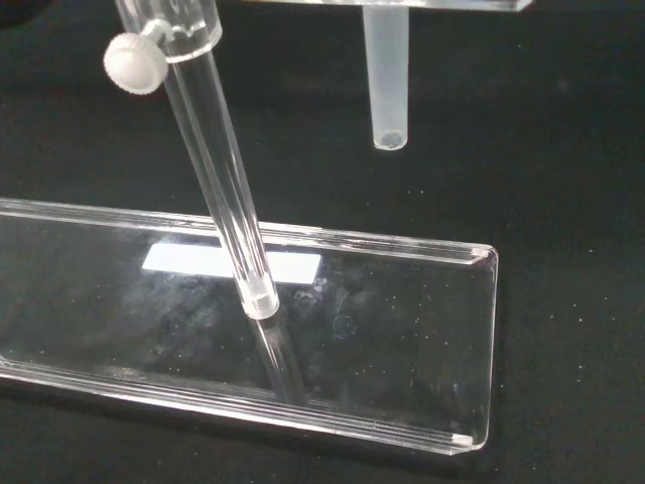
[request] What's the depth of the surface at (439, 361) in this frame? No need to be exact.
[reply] Approximately 25 centimeters.
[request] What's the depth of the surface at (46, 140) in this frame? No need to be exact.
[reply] Approximately 37 centimeters.
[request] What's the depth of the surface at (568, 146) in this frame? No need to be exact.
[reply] Approximately 33 centimeters.
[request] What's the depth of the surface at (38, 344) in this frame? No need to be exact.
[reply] Approximately 28 centimeters.
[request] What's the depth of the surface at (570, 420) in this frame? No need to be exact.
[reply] Approximately 23 centimeters.
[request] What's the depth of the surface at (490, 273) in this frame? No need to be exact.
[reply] Approximately 28 centimeters.
